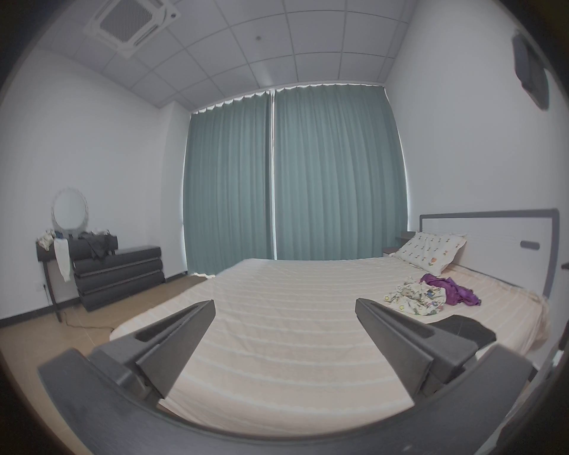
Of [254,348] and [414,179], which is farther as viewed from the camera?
[414,179]

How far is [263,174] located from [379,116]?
1865 millimetres

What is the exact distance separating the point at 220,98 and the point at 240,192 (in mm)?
1754

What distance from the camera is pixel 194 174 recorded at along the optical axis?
2215 mm

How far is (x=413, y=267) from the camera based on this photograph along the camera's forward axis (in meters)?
1.048

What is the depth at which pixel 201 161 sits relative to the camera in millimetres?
2185

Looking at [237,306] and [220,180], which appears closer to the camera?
[237,306]

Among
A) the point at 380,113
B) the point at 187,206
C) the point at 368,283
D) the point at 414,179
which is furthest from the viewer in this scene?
the point at 187,206

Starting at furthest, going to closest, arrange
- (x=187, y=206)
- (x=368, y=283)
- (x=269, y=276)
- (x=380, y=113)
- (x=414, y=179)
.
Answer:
(x=187, y=206), (x=380, y=113), (x=414, y=179), (x=269, y=276), (x=368, y=283)

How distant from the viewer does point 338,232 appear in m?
1.866

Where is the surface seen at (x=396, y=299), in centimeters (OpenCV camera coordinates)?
(53.7, 34.3, 59.2)

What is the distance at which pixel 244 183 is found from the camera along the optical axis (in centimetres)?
205.4

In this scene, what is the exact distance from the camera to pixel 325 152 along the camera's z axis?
1.837 m

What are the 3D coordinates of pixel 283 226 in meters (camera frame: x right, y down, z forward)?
(-0.004, -0.016, 1.988)

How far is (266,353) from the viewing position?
404 mm

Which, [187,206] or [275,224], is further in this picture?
[187,206]

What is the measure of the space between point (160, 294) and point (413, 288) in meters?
2.400

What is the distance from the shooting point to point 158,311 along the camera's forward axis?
0.547m

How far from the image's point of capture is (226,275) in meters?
1.151

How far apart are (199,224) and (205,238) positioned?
23.7 cm

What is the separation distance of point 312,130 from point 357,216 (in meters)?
1.291

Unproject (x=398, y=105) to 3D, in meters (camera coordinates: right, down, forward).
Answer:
(1.543, -1.660, 1.408)

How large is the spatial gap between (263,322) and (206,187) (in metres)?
2.205
